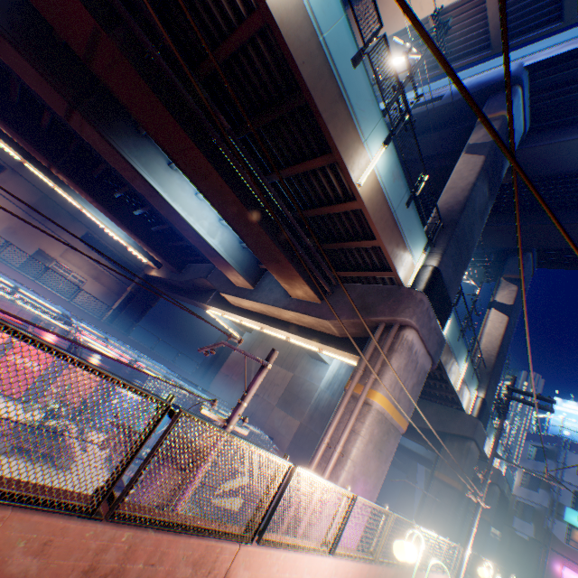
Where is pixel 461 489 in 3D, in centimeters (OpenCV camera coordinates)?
(1101, 1281, 1850)

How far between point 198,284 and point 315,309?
13710 millimetres

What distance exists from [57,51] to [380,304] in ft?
50.0

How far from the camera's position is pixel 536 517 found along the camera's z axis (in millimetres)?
27594

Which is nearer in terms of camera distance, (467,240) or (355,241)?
(355,241)

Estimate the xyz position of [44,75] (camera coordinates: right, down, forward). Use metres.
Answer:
(-8.72, -7.62, 10.31)

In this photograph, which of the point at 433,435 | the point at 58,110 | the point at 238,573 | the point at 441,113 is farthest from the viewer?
the point at 433,435

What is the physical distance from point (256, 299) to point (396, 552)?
12.8 m

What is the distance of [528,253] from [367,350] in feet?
75.9

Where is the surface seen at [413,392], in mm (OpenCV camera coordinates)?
(4982, 4148, 11594)

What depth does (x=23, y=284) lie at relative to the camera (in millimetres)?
19406

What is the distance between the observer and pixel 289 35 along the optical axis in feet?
21.3

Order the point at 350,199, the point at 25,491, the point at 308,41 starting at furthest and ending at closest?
the point at 350,199
the point at 308,41
the point at 25,491

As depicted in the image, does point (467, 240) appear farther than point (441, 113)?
No

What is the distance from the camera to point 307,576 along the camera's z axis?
5.38 m

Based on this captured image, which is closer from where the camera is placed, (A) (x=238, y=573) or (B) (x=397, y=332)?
(A) (x=238, y=573)

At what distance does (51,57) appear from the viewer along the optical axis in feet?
34.0

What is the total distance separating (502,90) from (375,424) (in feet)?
66.5

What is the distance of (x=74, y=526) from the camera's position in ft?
8.93

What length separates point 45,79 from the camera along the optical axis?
1044cm

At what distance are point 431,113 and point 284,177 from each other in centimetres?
1588

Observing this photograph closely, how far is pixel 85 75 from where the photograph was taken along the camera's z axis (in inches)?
436

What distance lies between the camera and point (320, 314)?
1309 centimetres
